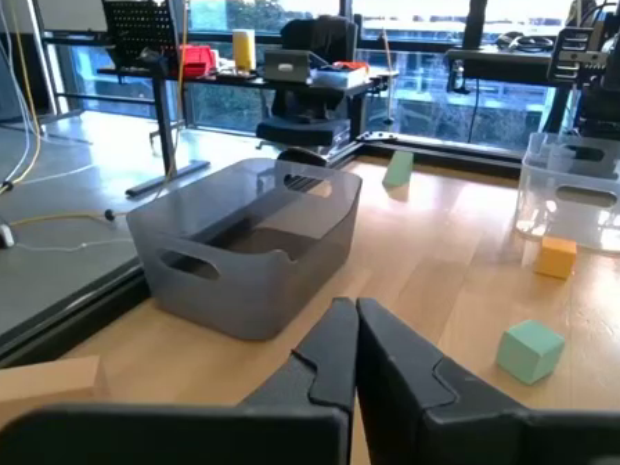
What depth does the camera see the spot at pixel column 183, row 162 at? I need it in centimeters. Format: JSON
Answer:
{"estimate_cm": 314}
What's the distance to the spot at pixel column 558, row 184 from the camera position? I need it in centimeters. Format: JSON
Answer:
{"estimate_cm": 48}
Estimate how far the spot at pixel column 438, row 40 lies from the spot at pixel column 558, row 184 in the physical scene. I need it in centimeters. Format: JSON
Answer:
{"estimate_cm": 246}
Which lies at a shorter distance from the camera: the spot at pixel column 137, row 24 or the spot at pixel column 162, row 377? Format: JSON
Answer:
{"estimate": "spot at pixel column 162, row 377"}
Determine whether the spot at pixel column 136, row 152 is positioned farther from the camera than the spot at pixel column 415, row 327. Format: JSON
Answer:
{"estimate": true}
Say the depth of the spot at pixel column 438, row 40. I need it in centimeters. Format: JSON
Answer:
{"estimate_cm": 264}
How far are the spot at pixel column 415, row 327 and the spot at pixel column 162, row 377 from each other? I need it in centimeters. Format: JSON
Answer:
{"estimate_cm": 20}
